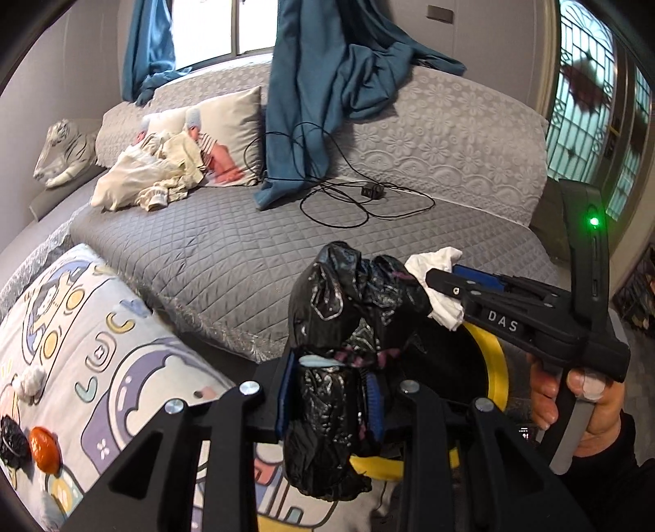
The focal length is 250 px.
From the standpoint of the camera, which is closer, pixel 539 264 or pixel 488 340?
pixel 488 340

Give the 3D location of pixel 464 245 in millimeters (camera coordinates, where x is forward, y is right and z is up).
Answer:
(593, 359, 87)

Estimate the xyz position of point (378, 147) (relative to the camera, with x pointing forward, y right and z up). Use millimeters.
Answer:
(755, 169, 439)

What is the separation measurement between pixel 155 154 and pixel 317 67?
27.24 inches

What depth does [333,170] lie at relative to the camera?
846 mm

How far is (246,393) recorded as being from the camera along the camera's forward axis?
0.072 m

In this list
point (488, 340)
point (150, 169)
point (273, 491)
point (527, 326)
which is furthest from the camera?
point (150, 169)

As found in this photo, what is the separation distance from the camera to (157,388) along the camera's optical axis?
0.189 metres

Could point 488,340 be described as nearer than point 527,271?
Yes

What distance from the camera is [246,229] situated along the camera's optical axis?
1.944 feet

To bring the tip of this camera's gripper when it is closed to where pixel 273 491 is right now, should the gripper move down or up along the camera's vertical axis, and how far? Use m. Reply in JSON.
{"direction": "down", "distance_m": 0.135}

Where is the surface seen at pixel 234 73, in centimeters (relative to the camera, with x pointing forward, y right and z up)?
(77.1, -41.2, 90.0)

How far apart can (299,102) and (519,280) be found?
87.2cm

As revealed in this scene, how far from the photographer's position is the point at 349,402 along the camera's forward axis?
7.9 centimetres

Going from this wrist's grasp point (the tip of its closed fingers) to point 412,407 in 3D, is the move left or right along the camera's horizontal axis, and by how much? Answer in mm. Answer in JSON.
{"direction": "right", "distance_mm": 27}

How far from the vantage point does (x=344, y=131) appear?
749mm

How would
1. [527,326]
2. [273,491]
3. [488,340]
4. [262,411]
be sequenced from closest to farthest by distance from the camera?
1. [262,411]
2. [527,326]
3. [273,491]
4. [488,340]

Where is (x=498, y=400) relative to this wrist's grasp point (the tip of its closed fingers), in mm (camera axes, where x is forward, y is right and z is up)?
(87, 198, -107)

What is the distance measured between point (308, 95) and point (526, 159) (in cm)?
79.0

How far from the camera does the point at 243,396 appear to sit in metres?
0.070

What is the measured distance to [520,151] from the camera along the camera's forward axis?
23.34 inches

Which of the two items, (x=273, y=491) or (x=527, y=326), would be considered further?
(x=273, y=491)

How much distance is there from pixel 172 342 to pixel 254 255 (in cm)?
28.6

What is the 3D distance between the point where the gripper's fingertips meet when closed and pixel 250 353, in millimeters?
487

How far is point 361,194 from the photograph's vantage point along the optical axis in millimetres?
771

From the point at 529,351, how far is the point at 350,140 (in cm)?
83.8

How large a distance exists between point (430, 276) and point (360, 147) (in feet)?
2.360
